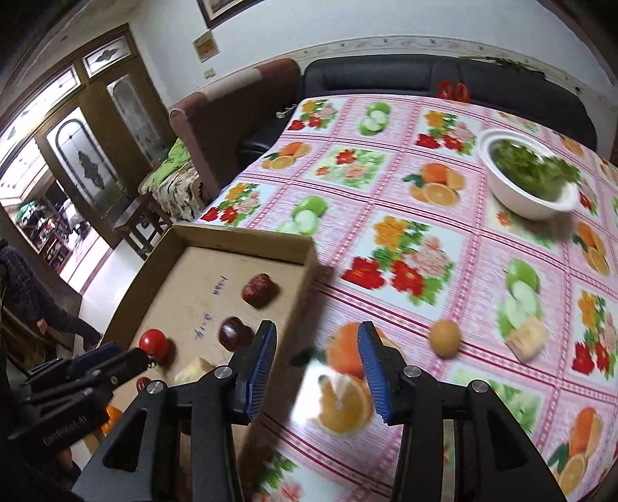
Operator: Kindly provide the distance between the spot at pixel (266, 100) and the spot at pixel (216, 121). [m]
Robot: 0.392
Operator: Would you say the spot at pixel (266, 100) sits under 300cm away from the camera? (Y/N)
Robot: Y.
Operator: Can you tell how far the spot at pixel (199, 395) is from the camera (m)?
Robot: 0.062
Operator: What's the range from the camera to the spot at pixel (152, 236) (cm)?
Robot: 171.5
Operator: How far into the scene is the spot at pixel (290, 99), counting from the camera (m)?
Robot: 1.324
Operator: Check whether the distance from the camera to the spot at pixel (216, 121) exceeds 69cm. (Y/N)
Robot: Y.
